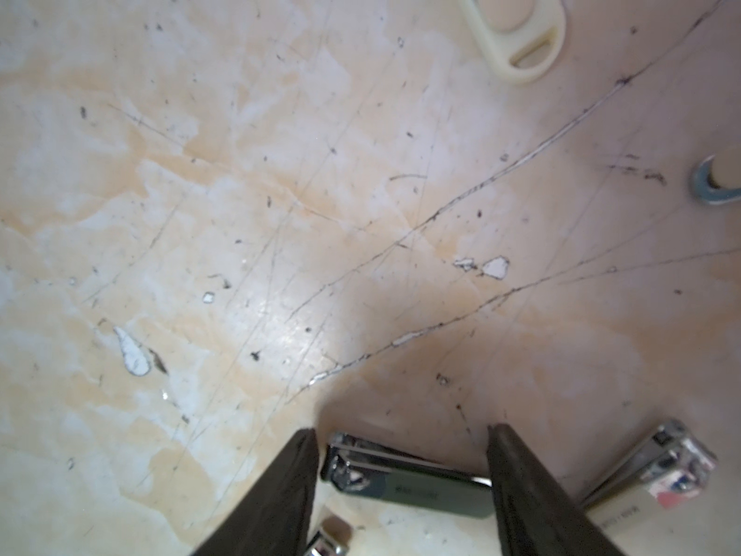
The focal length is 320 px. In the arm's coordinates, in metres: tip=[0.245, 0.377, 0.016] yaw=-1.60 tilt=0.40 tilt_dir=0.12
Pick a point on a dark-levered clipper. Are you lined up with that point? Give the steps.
Dark-levered clipper: at (409, 479)
Where the gripper would land: (398, 454)
Gap right in the image ≈ 0.004 m
Gap up in the image ≈ -0.006 m
Image right, in the arm's axes = (cos(yaw), sin(yaw)) = (cos(-1.60), sin(-1.60)) = (-0.029, -1.000)
Image up, in the arm's axes = (-sin(yaw), cos(yaw)) = (1.000, -0.029)
Move = gap right × image right + gap up × image up = 0.004 × (-0.029, -1.000) + (-0.006) × (1.000, -0.029) = (-0.006, -0.004) m
Goal = tip + move = (0.245, 0.377) + (-0.006, -0.004) = (0.239, 0.373) m
Distance to move = √((-0.006)² + (-0.004)²) = 0.007 m
Lined up (within 0.02 m)? 0.007 < 0.02, so yes
